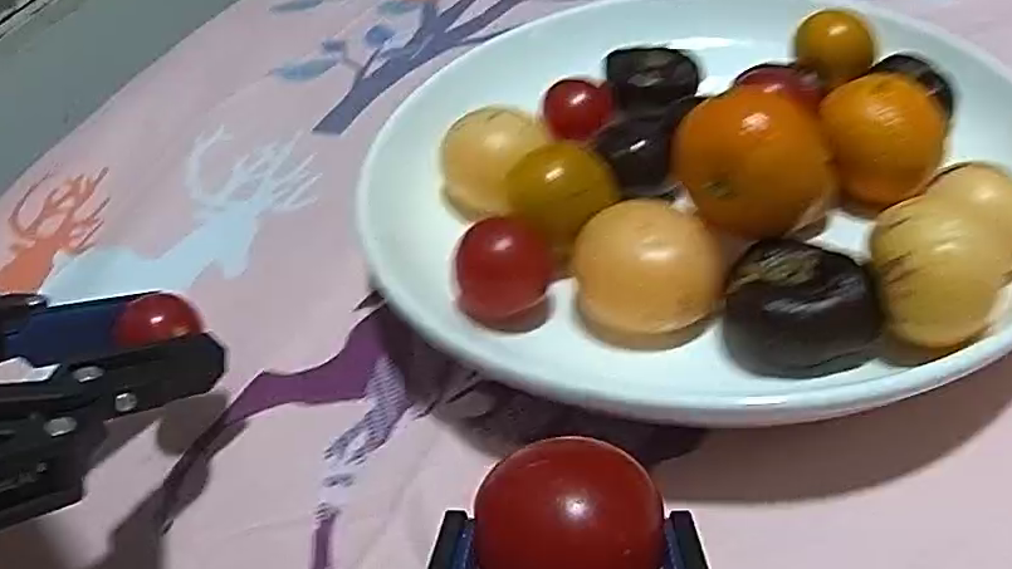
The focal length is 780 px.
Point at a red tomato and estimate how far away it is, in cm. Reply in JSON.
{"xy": [568, 518], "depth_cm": 11.1}
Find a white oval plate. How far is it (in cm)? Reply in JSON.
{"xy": [409, 235], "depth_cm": 25.8}
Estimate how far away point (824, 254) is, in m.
0.210
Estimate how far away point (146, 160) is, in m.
0.382
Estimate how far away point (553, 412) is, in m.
0.226
